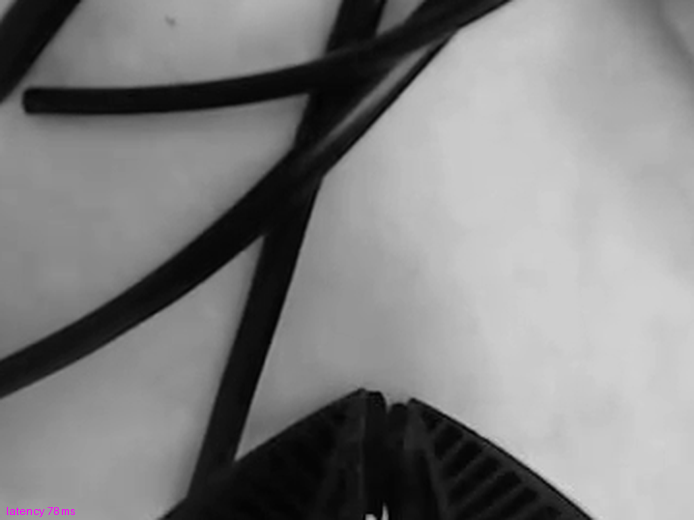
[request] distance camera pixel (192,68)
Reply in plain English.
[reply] The camera is separated from pixel (192,68) by 117 mm.
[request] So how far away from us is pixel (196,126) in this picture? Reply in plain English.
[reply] The photo places pixel (196,126) at a depth of 120 mm.
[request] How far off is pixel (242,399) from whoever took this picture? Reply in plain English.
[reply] From the lens, pixel (242,399) is about 127 mm away.
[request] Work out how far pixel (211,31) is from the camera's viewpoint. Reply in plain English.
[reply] The estimated depth of pixel (211,31) from the camera is 115 mm.
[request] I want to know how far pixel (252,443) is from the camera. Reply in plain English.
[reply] Pixel (252,443) sits 132 mm from the camera.
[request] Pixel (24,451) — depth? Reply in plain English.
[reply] Pixel (24,451) lies at roughly 136 mm from the camera.
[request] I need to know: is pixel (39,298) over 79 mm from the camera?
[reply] yes
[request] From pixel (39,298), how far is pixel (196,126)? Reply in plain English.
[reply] Between pixel (39,298) and pixel (196,126), the distance is 34 mm.
